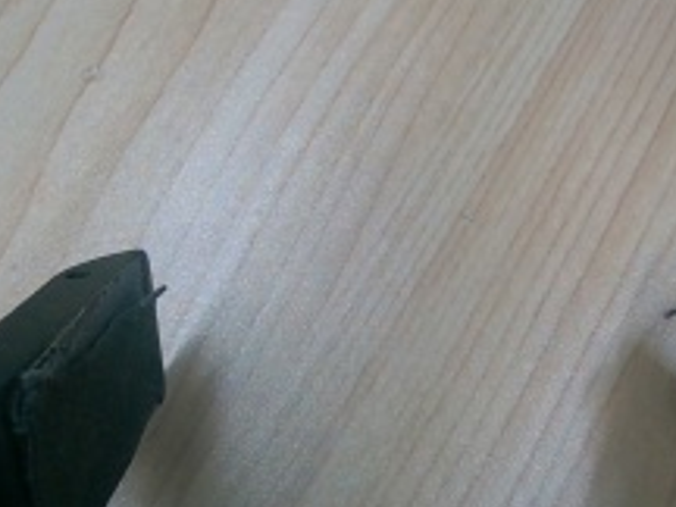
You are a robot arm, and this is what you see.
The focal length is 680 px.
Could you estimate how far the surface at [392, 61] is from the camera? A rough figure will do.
0.13 metres
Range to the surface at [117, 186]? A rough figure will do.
0.12 metres
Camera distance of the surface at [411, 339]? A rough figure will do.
0.10 metres
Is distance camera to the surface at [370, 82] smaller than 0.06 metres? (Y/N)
N
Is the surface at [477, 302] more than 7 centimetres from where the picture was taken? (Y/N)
Y
